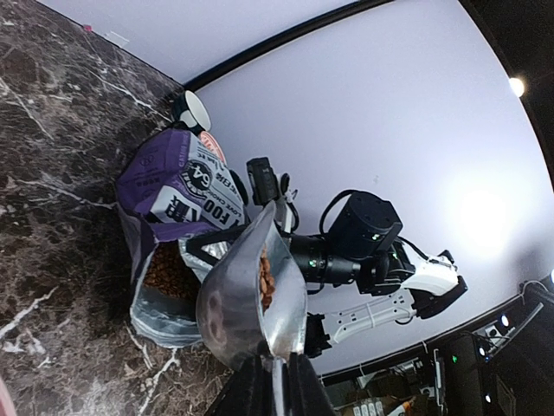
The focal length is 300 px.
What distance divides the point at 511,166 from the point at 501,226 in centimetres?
17.9

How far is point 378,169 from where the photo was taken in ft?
2.515

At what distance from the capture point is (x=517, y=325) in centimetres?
61.5

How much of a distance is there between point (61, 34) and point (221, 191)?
0.397 m

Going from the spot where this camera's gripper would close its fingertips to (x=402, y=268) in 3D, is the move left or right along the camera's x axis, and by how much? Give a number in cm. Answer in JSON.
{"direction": "right", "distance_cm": 17.8}

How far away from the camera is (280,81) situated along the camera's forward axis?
0.832 m

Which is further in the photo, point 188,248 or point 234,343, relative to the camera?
point 188,248

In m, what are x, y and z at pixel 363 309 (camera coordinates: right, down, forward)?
(0.191, 0.205, 0.563)

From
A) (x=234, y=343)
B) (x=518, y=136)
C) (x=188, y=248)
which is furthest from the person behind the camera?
(x=518, y=136)

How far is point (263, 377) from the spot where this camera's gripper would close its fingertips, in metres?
0.020

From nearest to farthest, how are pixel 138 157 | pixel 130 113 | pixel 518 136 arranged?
pixel 138 157 < pixel 130 113 < pixel 518 136

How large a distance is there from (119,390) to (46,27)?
0.534 metres

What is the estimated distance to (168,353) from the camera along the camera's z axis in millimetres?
358

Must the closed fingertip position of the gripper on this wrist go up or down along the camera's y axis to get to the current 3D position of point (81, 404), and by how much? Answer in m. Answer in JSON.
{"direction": "down", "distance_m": 0.135}

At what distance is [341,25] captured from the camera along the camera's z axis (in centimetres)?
77.9

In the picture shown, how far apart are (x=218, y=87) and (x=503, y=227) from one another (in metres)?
0.970

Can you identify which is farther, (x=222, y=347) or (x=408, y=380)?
(x=408, y=380)

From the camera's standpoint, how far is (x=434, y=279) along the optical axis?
0.448m

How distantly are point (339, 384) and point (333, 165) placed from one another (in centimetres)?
69.1

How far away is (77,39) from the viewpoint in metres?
0.397

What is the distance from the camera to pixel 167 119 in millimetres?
645

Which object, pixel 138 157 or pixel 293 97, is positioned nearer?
pixel 138 157

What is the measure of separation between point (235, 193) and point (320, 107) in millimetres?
483

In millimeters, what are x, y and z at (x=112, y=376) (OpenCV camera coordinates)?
(-171, 182, 258)

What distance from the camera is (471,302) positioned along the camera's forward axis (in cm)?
70.7

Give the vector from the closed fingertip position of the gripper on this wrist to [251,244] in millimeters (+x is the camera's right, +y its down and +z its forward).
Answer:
(-10, -40, 28)

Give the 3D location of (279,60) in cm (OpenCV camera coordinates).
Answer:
(2.9, -45.3, 83.1)
